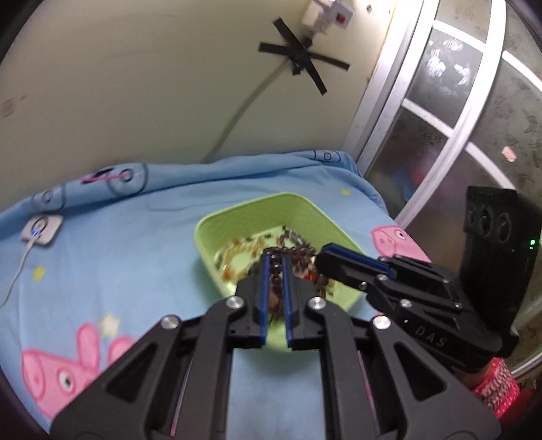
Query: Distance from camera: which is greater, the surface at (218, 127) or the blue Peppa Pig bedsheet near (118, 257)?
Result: surface at (218, 127)
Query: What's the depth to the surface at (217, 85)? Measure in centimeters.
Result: 26.8
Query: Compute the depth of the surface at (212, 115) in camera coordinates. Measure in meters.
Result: 0.302
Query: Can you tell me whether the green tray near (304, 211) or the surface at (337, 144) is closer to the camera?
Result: green tray near (304, 211)
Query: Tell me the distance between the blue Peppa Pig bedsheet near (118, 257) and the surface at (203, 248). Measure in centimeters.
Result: 12.6
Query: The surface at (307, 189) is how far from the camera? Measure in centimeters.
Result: 41.1
